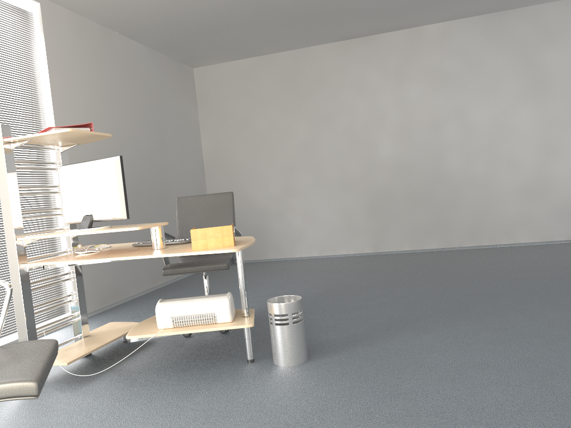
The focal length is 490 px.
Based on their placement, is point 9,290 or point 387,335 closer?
point 9,290

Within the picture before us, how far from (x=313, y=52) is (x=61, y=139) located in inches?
183

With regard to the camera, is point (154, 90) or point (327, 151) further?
point (327, 151)

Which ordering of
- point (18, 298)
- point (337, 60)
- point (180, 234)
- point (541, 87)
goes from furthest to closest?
1. point (337, 60)
2. point (541, 87)
3. point (180, 234)
4. point (18, 298)

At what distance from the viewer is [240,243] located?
280 cm

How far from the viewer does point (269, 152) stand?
284 inches

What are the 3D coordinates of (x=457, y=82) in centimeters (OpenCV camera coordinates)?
(225, -172, 646)

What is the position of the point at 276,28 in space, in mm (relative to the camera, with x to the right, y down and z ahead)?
(-106, -2264, 6038)

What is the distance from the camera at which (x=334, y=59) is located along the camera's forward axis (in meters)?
6.87

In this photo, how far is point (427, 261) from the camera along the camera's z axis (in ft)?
19.3

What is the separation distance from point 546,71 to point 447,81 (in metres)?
1.18

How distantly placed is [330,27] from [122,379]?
16.1ft

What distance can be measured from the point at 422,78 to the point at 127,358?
516 cm

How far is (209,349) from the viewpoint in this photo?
332 cm

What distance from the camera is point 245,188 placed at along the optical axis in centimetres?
736

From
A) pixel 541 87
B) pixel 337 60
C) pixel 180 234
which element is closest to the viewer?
pixel 180 234

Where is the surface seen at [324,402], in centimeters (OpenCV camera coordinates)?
(18, 88, 231)

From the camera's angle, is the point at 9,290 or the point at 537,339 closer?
the point at 9,290

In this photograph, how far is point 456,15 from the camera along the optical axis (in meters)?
6.25

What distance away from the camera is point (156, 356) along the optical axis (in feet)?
10.7

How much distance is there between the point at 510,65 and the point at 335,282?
3655 mm

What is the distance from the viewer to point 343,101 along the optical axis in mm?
6879

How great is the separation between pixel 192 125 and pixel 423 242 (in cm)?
369
